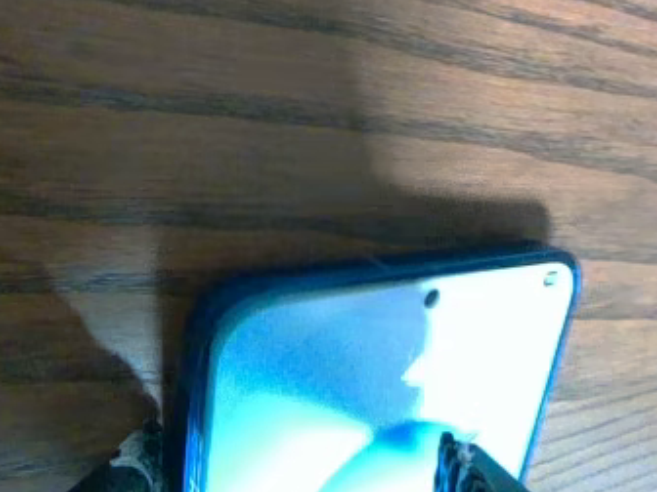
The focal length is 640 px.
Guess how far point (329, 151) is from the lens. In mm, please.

~93 mm

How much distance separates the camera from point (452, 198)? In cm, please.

~10.9 cm

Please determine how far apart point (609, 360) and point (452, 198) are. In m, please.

~0.071 m

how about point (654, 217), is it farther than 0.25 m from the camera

no

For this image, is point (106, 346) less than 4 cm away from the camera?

no

